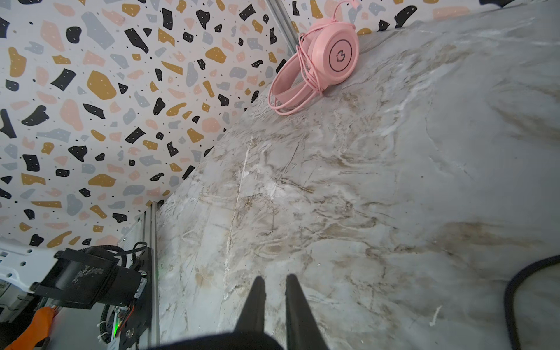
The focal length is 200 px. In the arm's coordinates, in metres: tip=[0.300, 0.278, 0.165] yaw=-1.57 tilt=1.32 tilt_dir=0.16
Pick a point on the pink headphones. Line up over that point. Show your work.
Pink headphones: pixel (327, 49)
Going straight down, the gripper lands at: (359, 334)
Error right in the picture ≈ 0.090 m (measured parallel to the ground, though from here the point appears left of the landing spot)
Error up in the picture ≈ 0.380 m
Picture right, in the arm's axes = (cos(yaw), sin(yaw)) = (cos(-1.57), sin(-1.57)) = (0.001, -1.000)
Picture up, in the arm's axes = (-sin(yaw), cos(yaw)) = (1.000, 0.001)
Move = error right * picture right + error up * picture up = 0.090 * (0.001, -1.000) + 0.380 * (1.000, 0.001) = (0.380, -0.090) m
Goal = tip + move = (0.300, 0.278) + (0.380, -0.090) = (0.680, 0.188) m
Distance to move = sqrt(0.380^2 + (-0.090)^2) = 0.391 m
Lined up already (within 0.02 m)? 0.391 >= 0.02, so no
